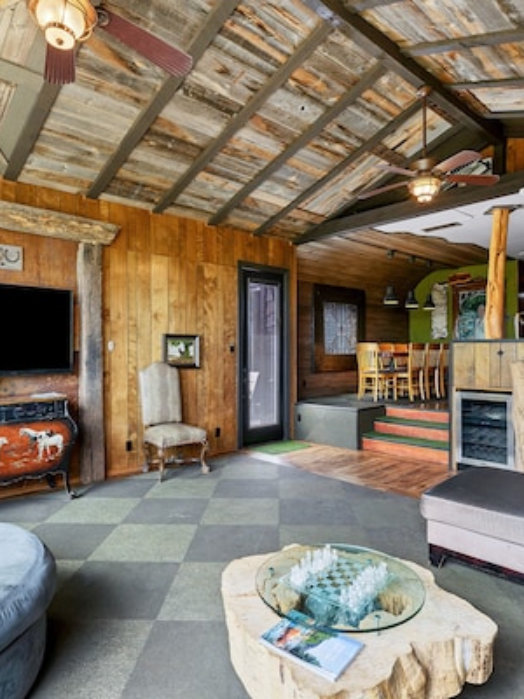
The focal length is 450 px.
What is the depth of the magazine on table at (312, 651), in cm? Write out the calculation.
Endpoints: (275, 623), (350, 665)
Physical span ~ 27.8 cm
Span in pixels = sqrt((350 - 275)**2 + (665 - 623)**2) = 86 px
Depth = focal length * physical span / span in pixels = 450 * 27.8 / 86 = 145.5 cm
